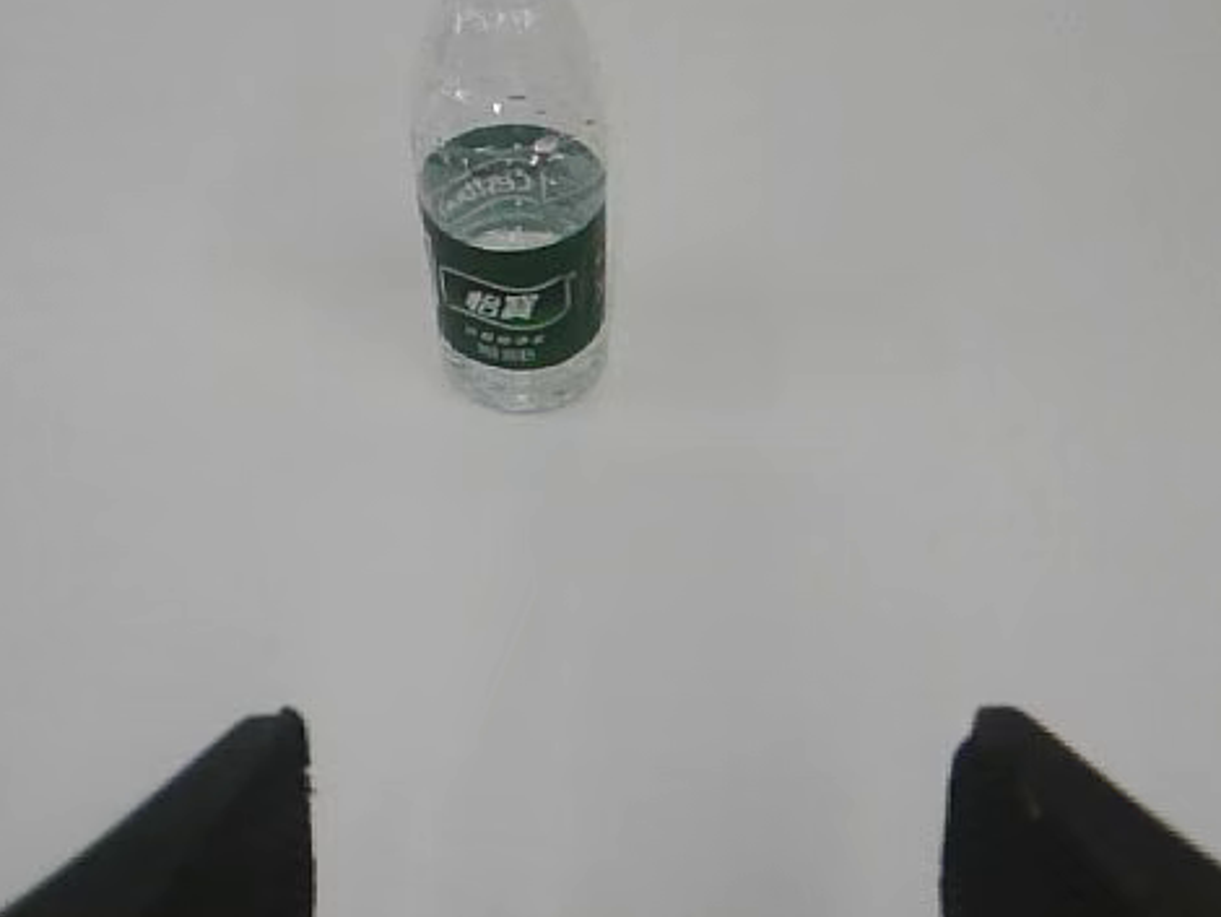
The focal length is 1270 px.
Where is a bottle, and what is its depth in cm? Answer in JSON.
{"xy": [510, 123], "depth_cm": 37.0}
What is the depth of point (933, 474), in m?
0.444
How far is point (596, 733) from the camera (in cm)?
37.7
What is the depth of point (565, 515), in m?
0.425
